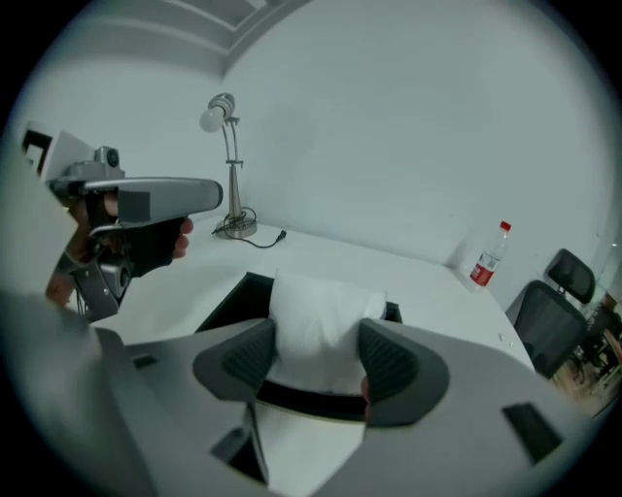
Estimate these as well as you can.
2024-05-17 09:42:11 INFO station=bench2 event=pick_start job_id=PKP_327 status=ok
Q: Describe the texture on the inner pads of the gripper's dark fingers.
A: Ridged, with parallel grooves
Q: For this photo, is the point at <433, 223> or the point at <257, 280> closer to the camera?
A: The point at <257, 280>
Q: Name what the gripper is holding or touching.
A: A soft white item, like tissue or cloth
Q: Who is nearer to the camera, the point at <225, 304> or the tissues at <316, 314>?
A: The tissues
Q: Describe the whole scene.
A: A gripper reaches over a white table against a plain pale wall, with a soft white item between its jaws and a dark tray-like object just behind. A metal desk lamp with a bare bulb stands towards the back, and a clear bottle with a red cap is on the right. A hand holds another gripper device on the left, and dark office chairs are visible at the far right.
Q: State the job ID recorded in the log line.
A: The job ID is PKP_327.
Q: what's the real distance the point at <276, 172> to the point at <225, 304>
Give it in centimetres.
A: 50.9 cm
